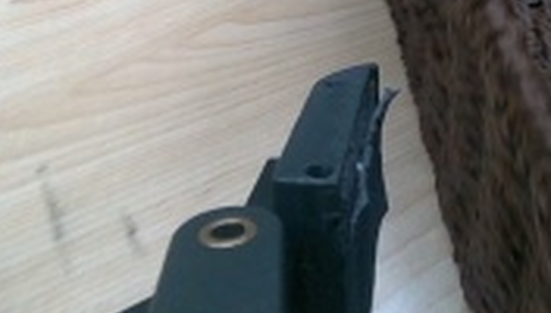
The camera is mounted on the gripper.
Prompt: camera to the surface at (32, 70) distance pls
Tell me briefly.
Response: Roughly 27.4 cm.

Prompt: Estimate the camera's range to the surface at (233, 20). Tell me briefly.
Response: Roughly 27.2 cm from the viewpoint.

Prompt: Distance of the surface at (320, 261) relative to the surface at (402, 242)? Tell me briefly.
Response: About 14.6 cm.

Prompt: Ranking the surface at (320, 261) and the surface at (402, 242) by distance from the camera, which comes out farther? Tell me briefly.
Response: That's the surface at (402, 242).

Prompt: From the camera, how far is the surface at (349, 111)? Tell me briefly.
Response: It's roughly 8.8 cm from the lens.

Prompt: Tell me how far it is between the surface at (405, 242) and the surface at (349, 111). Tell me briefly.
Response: Around 13.8 cm, point to point.

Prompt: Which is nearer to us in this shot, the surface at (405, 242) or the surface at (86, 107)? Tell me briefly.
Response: The surface at (405, 242) is closest.

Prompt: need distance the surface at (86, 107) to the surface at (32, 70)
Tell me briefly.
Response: Straight line: 2.9 cm.

